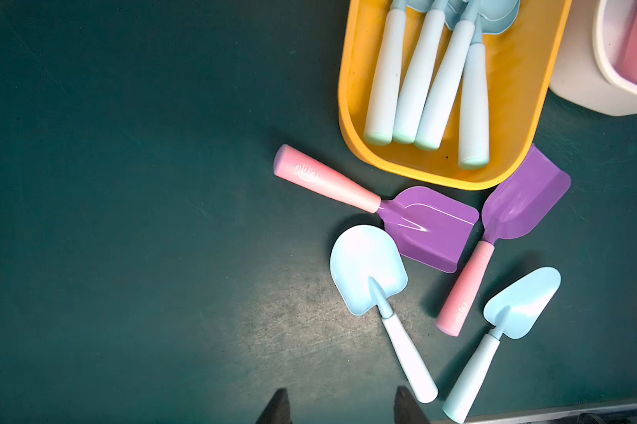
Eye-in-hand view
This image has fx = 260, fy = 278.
Which edge of the purple shovel at (521, 200), right or left as the camera sees it, should a person grab to hold it at the end farthest from the gripper? Format: JSON
Answer:
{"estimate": "right"}
In the camera image, does the purple shovel at (521, 200) fail to be on the gripper's left? Format: JSON
Answer:
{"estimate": "yes"}
